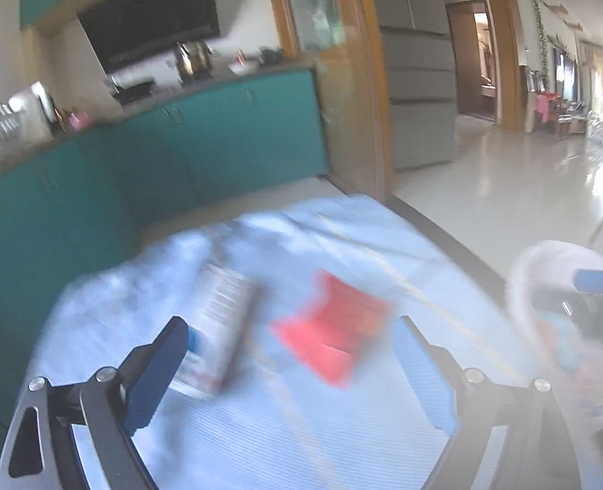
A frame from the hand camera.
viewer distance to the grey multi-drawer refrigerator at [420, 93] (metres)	1.47
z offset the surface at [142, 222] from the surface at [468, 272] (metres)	0.62
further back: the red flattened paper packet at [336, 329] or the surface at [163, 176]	surface at [163, 176]
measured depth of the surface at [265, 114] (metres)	1.46
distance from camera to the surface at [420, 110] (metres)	1.53
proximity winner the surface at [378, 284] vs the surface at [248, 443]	surface at [248, 443]
